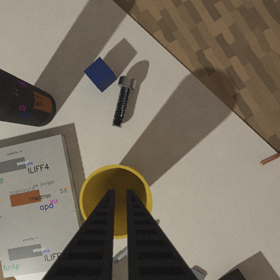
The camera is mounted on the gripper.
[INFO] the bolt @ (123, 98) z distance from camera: 30 centimeters
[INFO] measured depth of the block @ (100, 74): 29 centimeters
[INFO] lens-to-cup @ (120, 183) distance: 31 centimeters
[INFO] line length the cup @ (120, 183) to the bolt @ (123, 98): 12 centimeters
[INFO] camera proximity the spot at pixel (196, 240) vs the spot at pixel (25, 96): The spot at pixel (25, 96)
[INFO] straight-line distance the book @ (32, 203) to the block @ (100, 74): 21 centimeters
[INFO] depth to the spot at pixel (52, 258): 30 centimeters
